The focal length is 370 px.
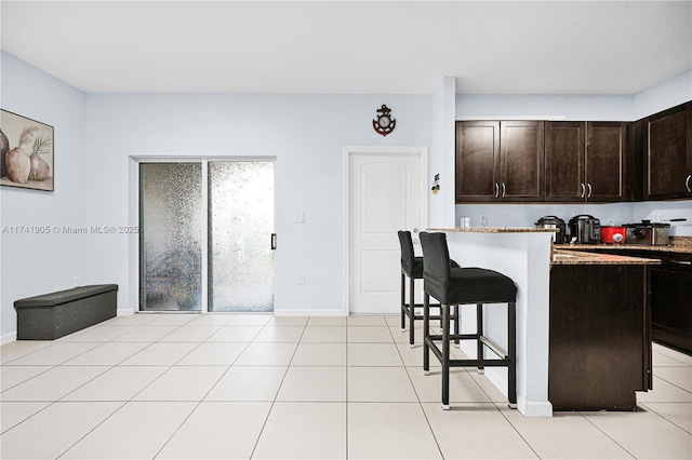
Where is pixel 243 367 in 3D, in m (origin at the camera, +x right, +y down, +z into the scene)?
(-0.78, 1.06, 2.83)

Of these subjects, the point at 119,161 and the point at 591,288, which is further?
the point at 119,161

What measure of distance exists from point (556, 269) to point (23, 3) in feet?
13.3

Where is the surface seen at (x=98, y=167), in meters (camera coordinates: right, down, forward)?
(-2.97, -0.75, 4.43)

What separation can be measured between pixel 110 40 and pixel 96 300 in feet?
8.75

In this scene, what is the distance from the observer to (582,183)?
4242 mm

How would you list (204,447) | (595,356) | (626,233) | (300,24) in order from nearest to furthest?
(204,447), (595,356), (300,24), (626,233)

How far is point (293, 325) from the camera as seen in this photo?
13.3ft

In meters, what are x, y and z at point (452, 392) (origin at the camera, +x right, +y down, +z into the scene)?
(0.70, 1.07, 2.42)

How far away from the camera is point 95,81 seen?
408 centimetres

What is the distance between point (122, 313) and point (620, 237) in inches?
228

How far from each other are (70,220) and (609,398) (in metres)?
5.20

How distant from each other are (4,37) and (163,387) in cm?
325

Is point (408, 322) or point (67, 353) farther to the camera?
point (408, 322)

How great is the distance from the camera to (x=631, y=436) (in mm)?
1910

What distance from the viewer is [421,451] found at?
1.78m

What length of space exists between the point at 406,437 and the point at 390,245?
2802mm

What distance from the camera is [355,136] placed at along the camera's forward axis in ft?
14.6

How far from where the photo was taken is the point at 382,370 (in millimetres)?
2762

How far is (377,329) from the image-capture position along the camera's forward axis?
3.89m

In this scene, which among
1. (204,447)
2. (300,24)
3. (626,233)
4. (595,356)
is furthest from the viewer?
(626,233)

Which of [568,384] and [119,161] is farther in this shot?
[119,161]

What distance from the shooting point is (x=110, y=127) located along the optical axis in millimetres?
4430
